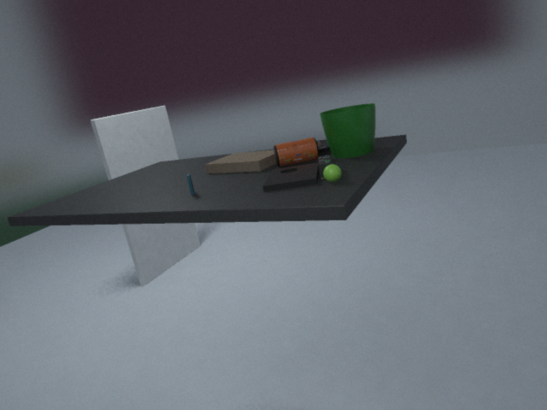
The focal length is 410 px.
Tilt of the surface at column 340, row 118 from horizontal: 86 degrees
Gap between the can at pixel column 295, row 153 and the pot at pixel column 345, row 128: 3 centimeters
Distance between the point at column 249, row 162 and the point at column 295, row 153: 14 centimeters
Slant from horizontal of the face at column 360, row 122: 83 degrees
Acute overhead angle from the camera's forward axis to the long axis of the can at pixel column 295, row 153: 86 degrees
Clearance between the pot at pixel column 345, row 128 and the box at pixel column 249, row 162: 15 centimeters
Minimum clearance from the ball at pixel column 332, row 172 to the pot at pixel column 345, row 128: 22 centimeters
